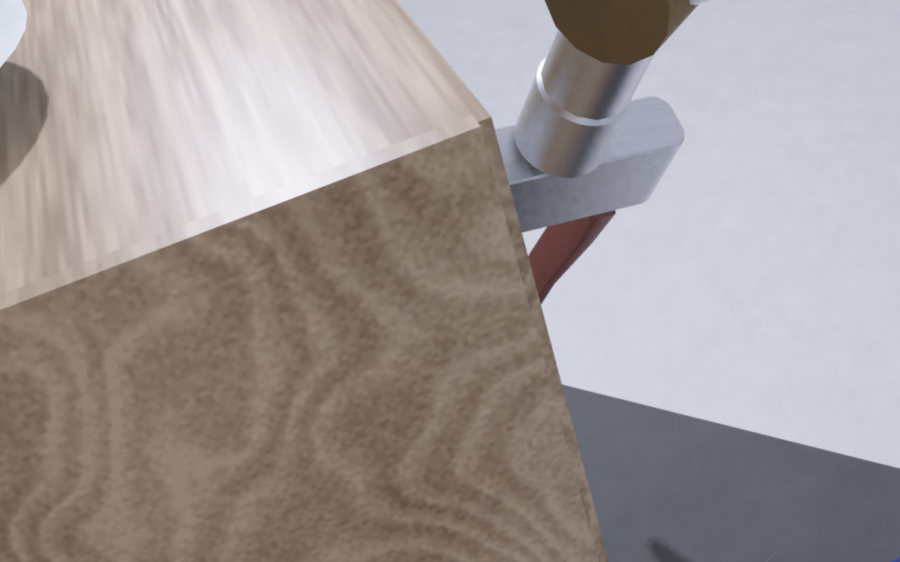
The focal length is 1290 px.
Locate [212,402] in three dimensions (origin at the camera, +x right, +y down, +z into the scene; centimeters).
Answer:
(-5.4, 2.8, 29.7)

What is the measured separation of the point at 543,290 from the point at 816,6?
2.261 metres

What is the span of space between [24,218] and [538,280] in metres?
0.436

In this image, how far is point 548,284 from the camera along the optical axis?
703mm

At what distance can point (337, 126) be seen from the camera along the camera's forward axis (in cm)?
29.9

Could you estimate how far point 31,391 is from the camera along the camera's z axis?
0.281 meters

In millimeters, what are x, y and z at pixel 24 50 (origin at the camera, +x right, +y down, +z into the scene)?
(-128, -69, 388)

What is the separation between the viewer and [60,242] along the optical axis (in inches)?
11.30

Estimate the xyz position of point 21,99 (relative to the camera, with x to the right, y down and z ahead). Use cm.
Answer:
(-11.9, -5.0, 35.8)

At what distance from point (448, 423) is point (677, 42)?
2.577m

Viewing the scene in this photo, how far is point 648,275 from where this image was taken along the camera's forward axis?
7.097ft

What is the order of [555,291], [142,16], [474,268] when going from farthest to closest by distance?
[555,291]
[142,16]
[474,268]

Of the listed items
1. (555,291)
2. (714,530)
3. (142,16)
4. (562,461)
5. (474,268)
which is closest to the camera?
(474,268)

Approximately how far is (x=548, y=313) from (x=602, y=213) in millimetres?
1505

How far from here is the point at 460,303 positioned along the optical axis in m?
0.303

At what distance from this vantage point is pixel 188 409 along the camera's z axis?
296 millimetres

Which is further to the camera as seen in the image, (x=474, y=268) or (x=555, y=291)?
(x=555, y=291)

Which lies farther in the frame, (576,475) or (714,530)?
(714,530)

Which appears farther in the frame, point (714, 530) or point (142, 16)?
point (714, 530)

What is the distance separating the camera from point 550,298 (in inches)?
85.74

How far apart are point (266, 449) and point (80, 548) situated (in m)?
0.050

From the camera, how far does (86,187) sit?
0.306 m

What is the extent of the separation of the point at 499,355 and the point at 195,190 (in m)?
0.083
